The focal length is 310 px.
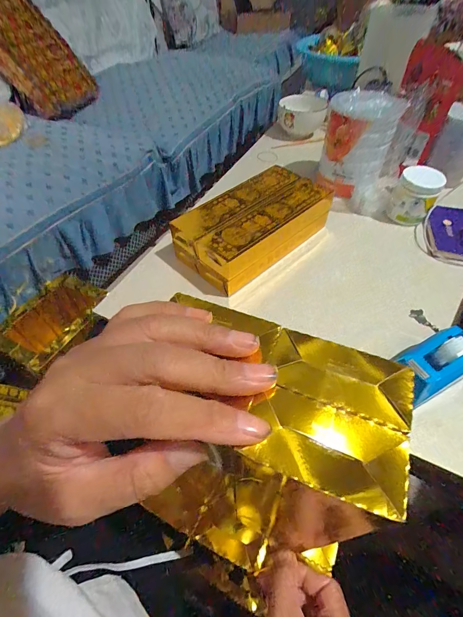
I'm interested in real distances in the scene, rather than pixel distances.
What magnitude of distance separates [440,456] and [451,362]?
0.346ft

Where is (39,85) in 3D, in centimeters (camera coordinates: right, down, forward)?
(-66.8, -77.6, 106.2)

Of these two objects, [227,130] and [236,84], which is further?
[227,130]

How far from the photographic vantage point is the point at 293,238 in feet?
1.768

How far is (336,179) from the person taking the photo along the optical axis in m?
0.639

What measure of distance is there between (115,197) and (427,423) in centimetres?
102.9

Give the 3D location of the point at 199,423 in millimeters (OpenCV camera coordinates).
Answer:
(-13, 45, 121)

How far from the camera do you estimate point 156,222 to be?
1161 mm

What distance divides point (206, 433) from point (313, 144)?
0.884 meters

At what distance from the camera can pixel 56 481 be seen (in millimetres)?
134

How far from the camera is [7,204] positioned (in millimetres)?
825

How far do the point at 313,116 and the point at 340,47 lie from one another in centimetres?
59.9

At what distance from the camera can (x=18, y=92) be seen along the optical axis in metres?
1.183

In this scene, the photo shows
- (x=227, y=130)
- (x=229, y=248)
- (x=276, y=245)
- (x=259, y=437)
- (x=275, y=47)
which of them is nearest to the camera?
(x=259, y=437)

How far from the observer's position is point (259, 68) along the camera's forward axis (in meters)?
1.391

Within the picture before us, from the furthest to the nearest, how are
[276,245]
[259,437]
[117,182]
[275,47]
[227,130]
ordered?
[227,130]
[275,47]
[117,182]
[276,245]
[259,437]

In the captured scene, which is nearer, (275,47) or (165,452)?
(165,452)

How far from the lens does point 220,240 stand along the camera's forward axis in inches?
17.92

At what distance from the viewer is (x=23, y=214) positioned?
0.822 meters

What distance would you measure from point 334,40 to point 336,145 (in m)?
0.841

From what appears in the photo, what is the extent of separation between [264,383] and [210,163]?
64.74 inches

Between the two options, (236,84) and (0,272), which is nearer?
(0,272)

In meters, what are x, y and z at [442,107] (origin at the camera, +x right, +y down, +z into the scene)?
(0.408, -0.388, 0.591)
